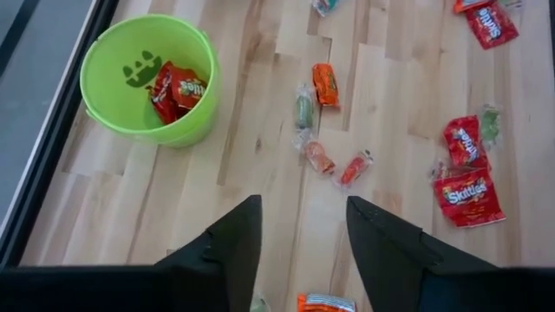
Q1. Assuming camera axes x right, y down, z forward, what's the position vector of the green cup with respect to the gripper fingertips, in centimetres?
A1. -17.1, -17.0, 24.3

